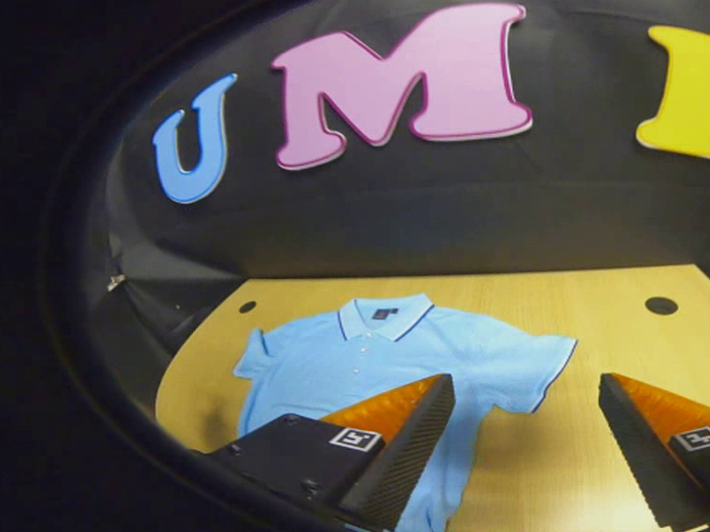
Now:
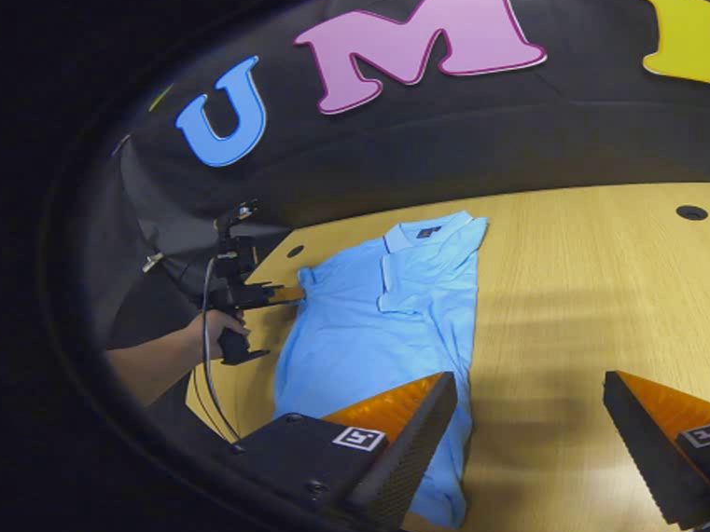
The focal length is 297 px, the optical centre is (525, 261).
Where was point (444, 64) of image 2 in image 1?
[416, 123]
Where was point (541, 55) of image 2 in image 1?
[526, 119]
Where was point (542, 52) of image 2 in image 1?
[528, 116]
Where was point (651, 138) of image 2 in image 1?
[630, 221]
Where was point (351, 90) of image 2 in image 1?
[312, 143]
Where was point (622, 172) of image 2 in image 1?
[595, 256]
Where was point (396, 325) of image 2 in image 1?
hidden
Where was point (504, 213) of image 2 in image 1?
[465, 299]
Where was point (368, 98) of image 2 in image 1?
[328, 156]
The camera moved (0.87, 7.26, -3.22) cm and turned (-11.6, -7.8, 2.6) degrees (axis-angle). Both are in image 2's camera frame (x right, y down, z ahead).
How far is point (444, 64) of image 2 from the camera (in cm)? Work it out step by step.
Same point in image 1: (416, 123)
Lens distortion: too large to triangulate
Depth by eye ≈ 33.6 cm
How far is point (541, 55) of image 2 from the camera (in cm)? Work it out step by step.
Same point in image 1: (526, 119)
Lens distortion: too large to triangulate
Depth by eye ≈ 33.3 cm
